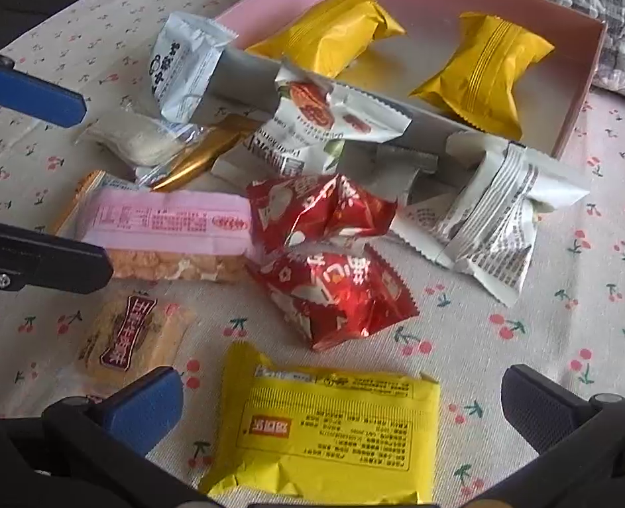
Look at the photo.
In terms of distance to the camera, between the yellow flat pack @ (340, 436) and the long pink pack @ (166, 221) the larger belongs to the long pink pack.
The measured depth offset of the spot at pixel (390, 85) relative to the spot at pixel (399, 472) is 17.2 centimeters.
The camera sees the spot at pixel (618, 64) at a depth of 32.5 centimeters.
